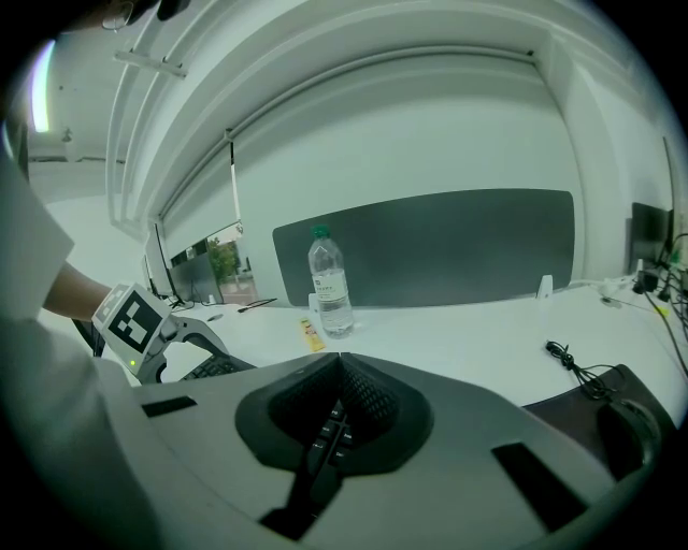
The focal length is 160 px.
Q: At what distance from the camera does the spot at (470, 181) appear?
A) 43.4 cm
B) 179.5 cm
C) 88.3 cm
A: A) 43.4 cm
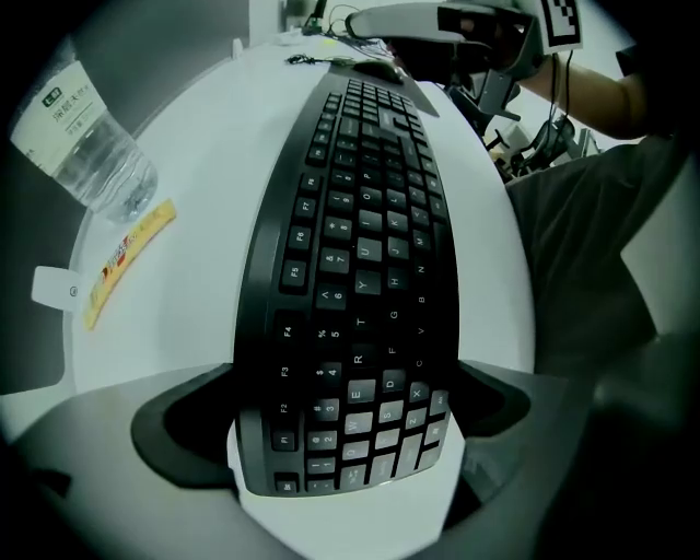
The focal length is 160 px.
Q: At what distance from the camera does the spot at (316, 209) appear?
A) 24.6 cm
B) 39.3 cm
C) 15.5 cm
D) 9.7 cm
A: D) 9.7 cm
